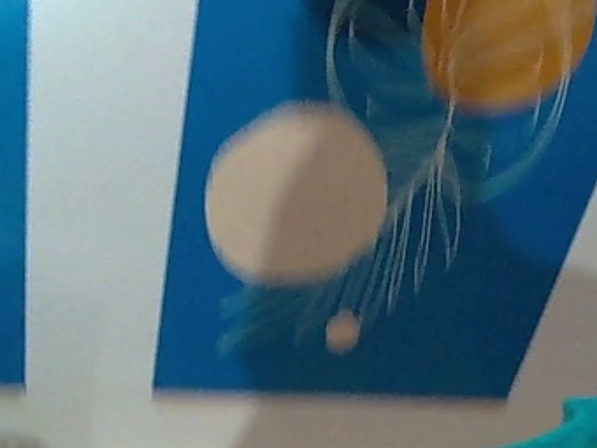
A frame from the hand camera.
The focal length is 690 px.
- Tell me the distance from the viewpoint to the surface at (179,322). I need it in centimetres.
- It's 66.8 cm away.
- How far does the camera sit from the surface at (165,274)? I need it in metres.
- Looks like 0.643 m.
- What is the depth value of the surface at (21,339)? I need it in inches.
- That's 25.1 in.
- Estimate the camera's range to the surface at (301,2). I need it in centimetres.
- I'd estimate 57.1 cm.
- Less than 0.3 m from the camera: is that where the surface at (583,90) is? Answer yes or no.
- No
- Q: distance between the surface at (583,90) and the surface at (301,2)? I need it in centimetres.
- My estimate is 28.2 cm.
